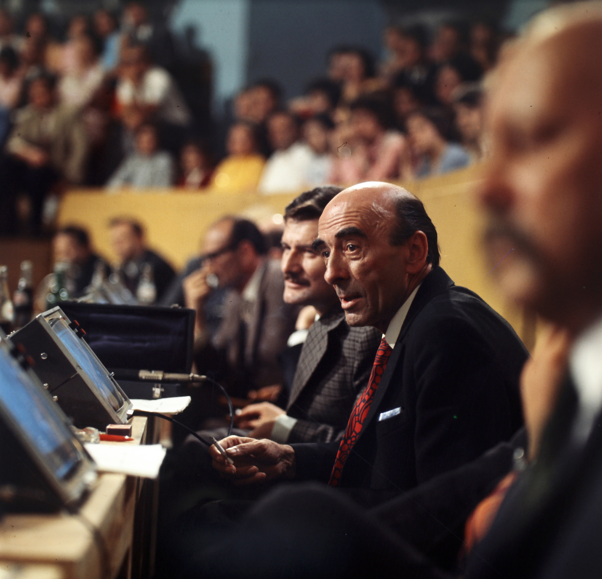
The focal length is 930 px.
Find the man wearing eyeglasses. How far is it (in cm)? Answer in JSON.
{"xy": [242, 306], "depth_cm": 256.2}
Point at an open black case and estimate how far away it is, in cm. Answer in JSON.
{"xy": [138, 341], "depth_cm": 188.5}
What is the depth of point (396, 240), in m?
1.594
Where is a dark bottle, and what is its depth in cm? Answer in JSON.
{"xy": [23, 296], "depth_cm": 254.6}
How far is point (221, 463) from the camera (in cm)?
165.4
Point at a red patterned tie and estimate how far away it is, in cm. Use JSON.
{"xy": [361, 412], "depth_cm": 161.4}
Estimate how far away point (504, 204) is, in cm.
130.5
